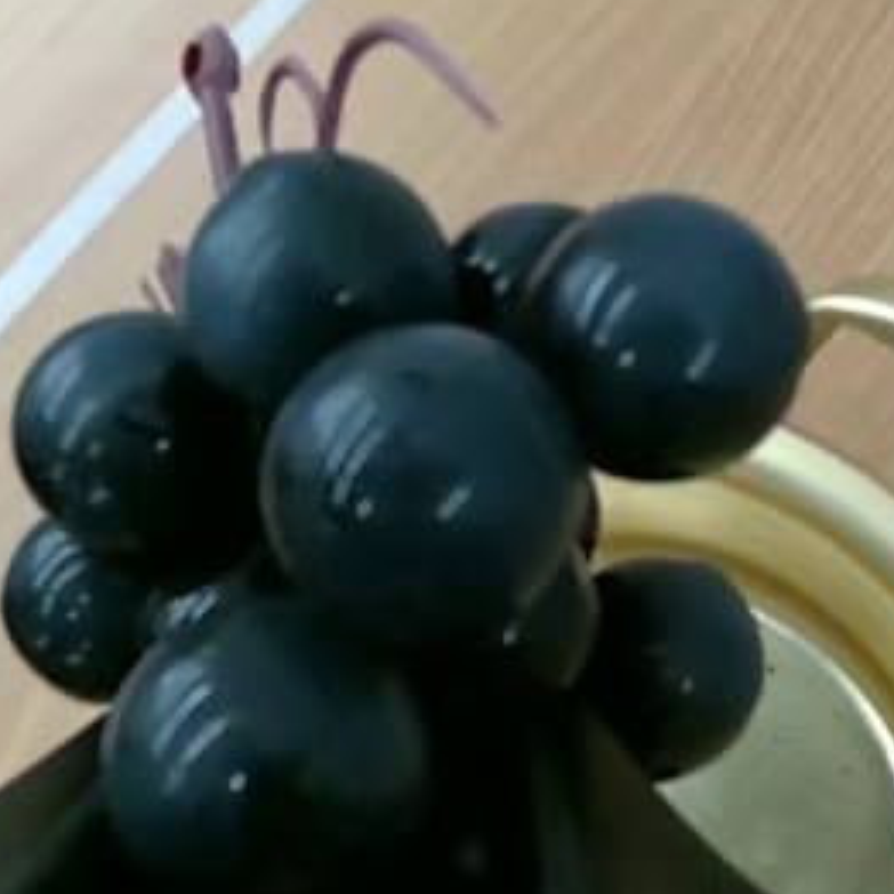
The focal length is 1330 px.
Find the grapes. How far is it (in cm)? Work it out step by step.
Pixel: (399, 474)
Edges: (293, 395), (556, 569)
Apparent size = √((556 − 293)² + (569 − 395)²) = 315 px
Real size ≈ 2.3 cm
Distance = focal length × real size / apparent size = 1330 × 2.3 / 315 = 9.7 cm
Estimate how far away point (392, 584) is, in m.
0.092
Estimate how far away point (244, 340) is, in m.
0.105
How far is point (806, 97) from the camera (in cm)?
31.1
